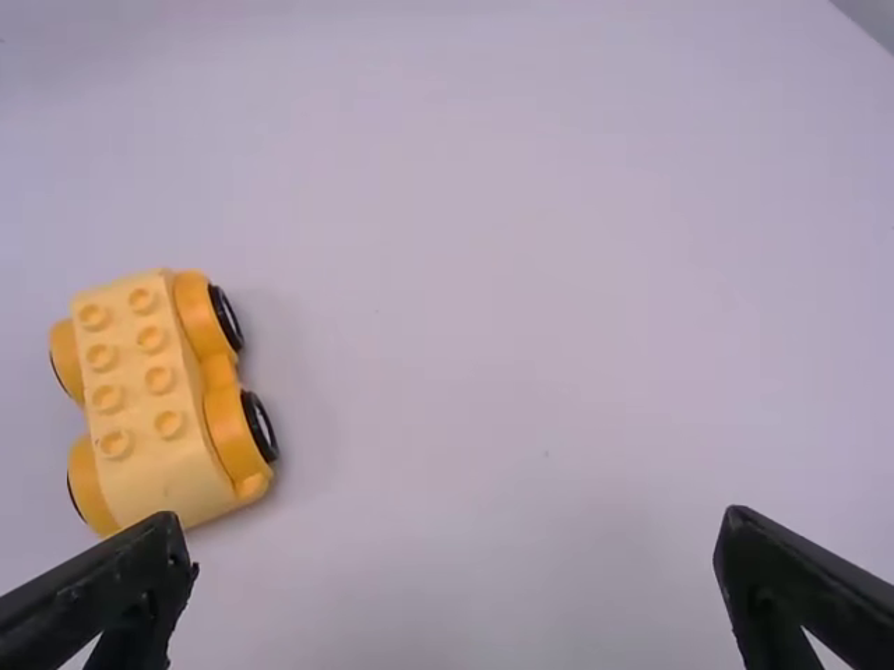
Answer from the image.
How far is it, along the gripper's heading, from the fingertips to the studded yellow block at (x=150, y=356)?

Around 8.6 cm forward.

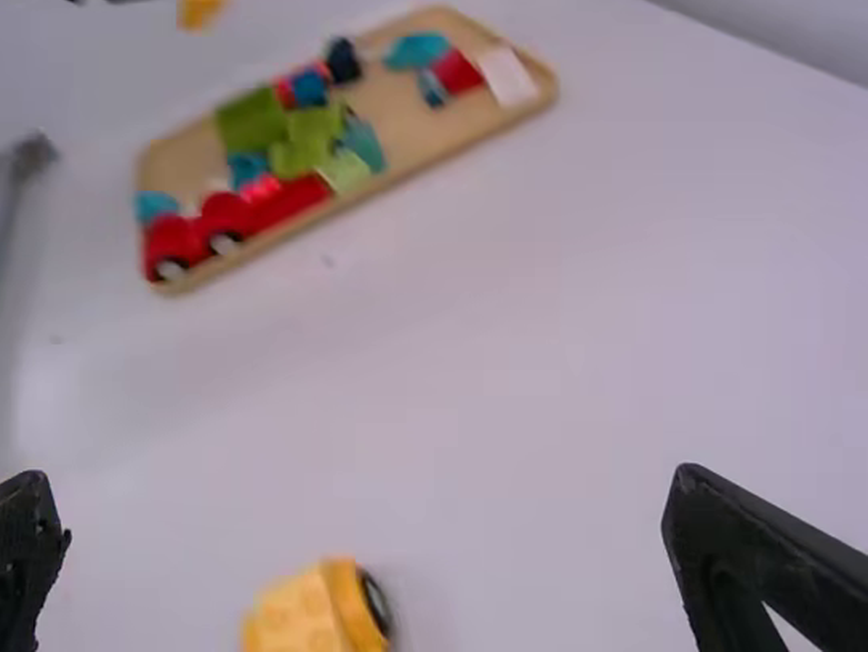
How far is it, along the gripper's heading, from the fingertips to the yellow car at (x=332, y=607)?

Around 9.7 cm forward.

